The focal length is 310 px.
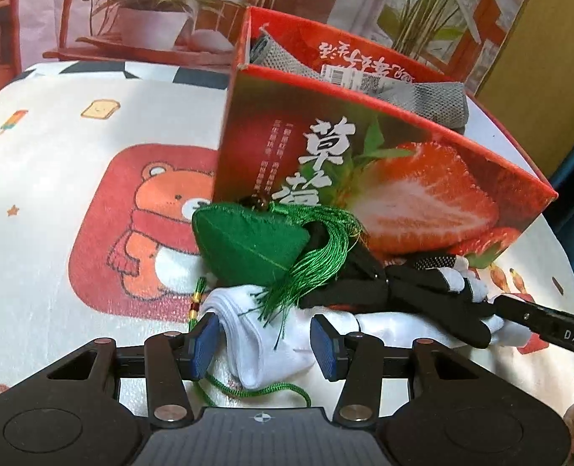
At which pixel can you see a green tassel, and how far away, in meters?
(247, 244), 0.179 meters

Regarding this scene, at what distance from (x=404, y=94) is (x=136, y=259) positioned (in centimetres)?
34.2

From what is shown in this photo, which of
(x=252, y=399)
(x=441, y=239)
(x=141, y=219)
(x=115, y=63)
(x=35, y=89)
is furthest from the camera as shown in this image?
(x=115, y=63)

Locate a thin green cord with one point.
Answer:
[250,393]

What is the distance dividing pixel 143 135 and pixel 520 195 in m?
0.361

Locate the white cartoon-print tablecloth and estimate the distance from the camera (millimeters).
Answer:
(37, 163), 222 millimeters

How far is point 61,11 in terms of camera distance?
1.271 feet

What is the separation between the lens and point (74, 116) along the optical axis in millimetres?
278

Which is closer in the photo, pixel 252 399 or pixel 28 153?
pixel 252 399

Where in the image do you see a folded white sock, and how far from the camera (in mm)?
(252, 340), 159 mm

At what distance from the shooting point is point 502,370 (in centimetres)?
22.9

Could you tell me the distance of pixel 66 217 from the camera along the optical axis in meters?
0.199

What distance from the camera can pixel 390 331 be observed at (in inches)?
7.87

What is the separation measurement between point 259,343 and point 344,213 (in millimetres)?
113

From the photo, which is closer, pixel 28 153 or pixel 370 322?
pixel 370 322

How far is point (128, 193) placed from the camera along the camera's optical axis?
0.232 m

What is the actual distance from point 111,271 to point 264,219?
0.356ft

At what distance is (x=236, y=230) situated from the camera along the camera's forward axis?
0.587 ft

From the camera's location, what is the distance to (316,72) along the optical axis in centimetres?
35.0

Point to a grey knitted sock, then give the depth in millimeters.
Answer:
(432, 97), 324 millimeters

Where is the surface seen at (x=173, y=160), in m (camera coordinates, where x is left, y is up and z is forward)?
(0.104, 0.068, 0.274)

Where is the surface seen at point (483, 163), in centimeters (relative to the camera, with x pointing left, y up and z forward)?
(-14.3, 5.2, 19.3)
